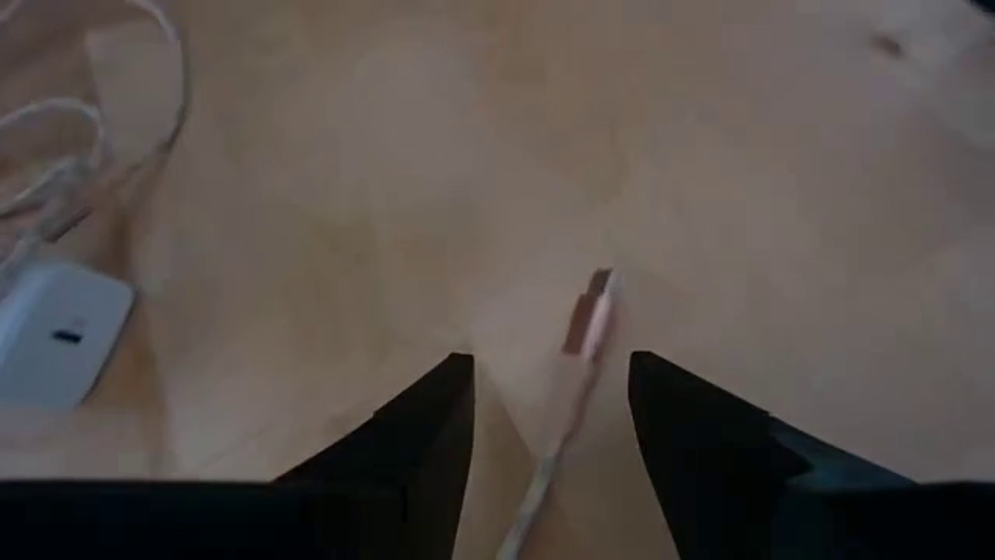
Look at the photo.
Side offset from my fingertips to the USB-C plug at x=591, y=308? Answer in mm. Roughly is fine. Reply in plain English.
With respect to the gripper tips, the lateral displacement of the USB-C plug at x=591, y=308 is 14 mm right.
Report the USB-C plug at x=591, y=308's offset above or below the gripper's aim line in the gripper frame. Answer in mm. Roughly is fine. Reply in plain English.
The gripper's vertical error to the USB-C plug at x=591, y=308, expressed in its own frame, is 4 mm up.
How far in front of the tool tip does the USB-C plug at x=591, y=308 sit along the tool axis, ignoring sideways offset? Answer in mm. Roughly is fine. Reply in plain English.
The fingertips would draw level with the USB-C plug at x=591, y=308 after a forward move of 27 mm.
